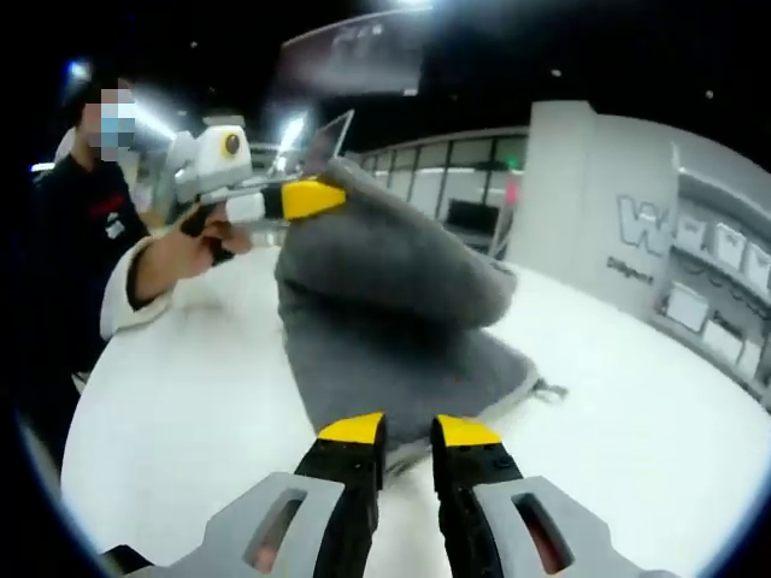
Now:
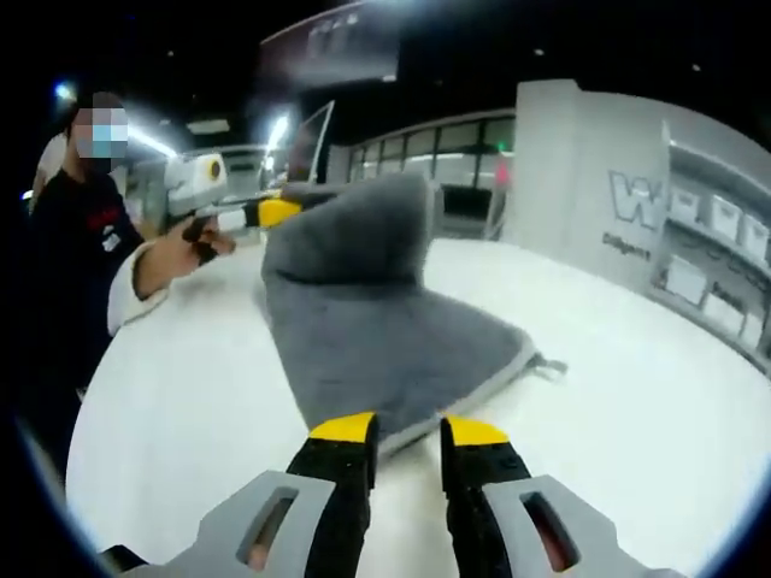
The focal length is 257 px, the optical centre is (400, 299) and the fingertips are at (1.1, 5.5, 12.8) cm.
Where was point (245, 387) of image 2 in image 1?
[254, 397]
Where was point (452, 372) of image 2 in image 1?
[459, 394]
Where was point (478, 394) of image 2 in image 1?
[483, 416]
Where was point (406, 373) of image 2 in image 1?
[415, 389]
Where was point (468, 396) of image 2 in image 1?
[473, 417]
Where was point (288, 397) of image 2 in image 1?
[297, 406]
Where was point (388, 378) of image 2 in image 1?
[397, 393]
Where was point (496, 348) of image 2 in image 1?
[502, 371]
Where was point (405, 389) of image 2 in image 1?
[413, 404]
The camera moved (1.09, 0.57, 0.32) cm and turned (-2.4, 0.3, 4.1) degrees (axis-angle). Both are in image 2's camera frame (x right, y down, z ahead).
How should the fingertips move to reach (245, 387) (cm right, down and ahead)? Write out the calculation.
Same point in image 1: (254, 397)
Lens distortion: too large to triangulate
Estimated depth ≈ 15.0 cm
Right of the camera ≈ -11.0 cm
Down from the camera ≈ 6.2 cm
From the fingertips = (right, down, depth) − fingertips = (-11.0, 6.2, 15.0) − (1.1, 5.5, 12.8) = (-12.1, 0.7, 2.2) cm
Between the fingers? no
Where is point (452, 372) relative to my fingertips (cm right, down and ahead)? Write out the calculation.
Same point in image 1: (459, 394)
Lens distortion: too large to triangulate
Estimated depth ≈ 16.7 cm
Right of the camera ≈ 3.5 cm
Down from the camera ≈ 5.0 cm
From the fingertips = (right, down, depth) − fingertips = (3.5, 5.0, 16.7) − (1.1, 5.5, 12.8) = (2.4, -0.5, 3.9) cm
Between the fingers? no
